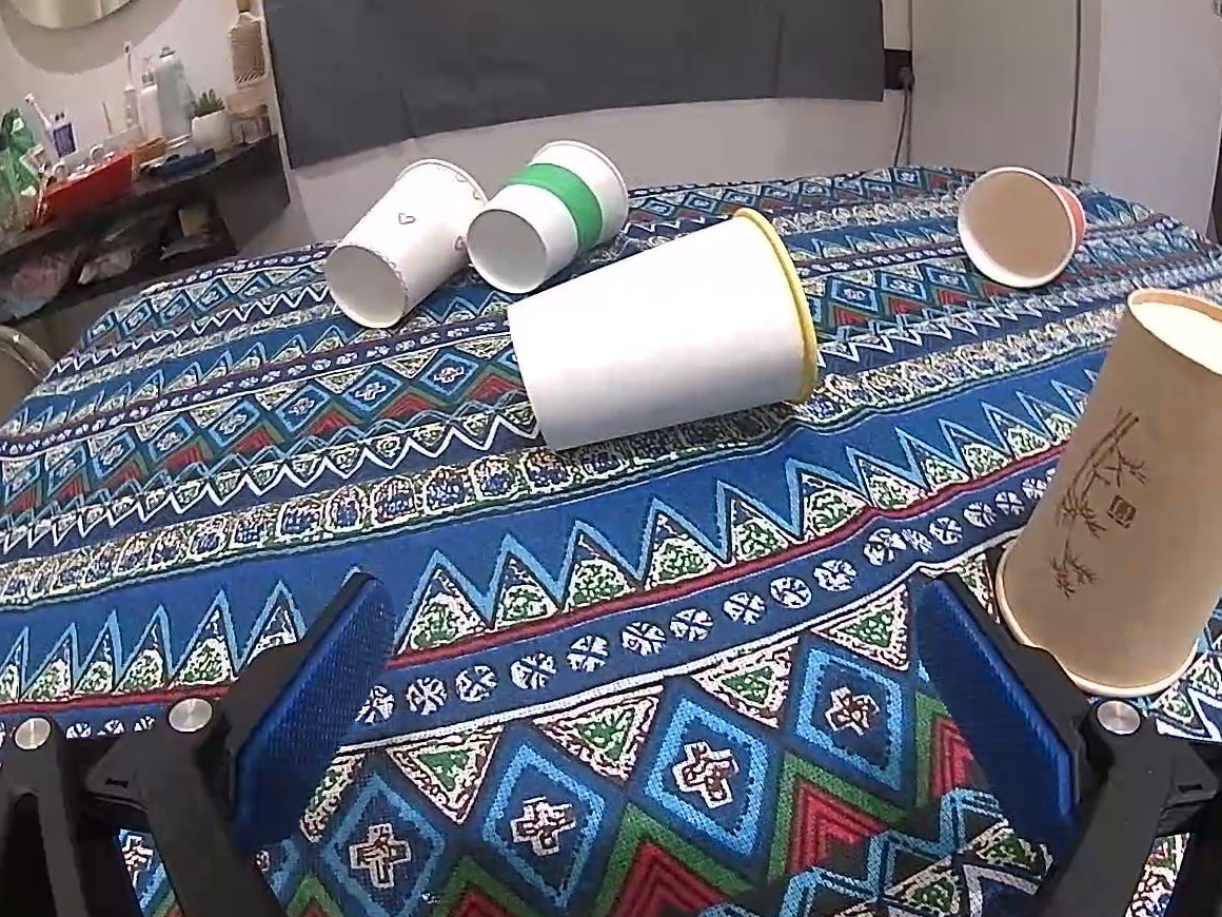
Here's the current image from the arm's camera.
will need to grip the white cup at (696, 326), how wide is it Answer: 5.7 centimetres
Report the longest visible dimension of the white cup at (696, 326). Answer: 9.1 centimetres
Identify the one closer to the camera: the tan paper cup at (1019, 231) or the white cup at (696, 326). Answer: the white cup
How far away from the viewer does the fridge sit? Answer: 72.5 centimetres
